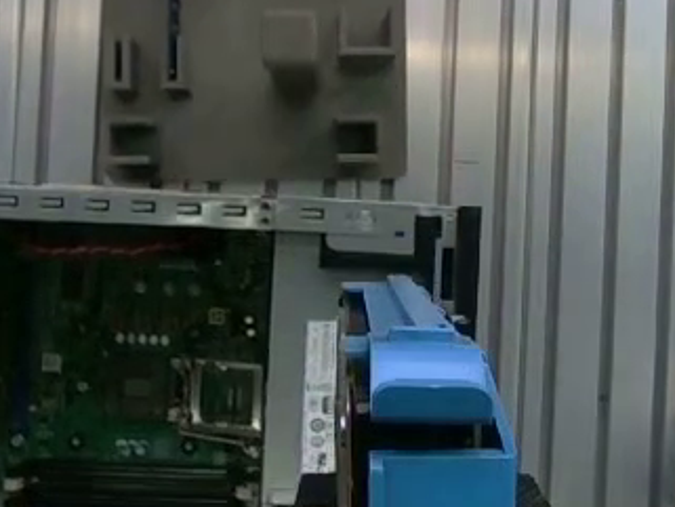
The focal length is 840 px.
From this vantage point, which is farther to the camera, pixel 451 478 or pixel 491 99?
pixel 491 99

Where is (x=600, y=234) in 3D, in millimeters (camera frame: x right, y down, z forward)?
(185, -14, 584)

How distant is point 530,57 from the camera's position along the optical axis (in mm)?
578

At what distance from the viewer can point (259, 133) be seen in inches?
22.51

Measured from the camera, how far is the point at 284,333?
425 millimetres

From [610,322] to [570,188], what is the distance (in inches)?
3.89

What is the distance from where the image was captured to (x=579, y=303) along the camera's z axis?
0.587m

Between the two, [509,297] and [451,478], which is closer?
[451,478]

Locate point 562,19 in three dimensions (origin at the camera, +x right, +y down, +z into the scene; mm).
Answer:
(160, -166, 577)

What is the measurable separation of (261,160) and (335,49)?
9.2cm

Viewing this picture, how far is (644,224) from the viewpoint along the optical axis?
584mm

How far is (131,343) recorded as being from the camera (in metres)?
0.563

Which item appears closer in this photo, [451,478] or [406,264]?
[451,478]

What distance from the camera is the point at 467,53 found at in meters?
0.577

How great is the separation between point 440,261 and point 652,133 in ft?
0.840

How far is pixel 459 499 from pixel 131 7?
0.516m

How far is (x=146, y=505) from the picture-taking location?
55.8 centimetres

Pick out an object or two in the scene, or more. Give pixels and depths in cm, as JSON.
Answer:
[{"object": "disk", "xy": [425, 489], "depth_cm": 11.6}]
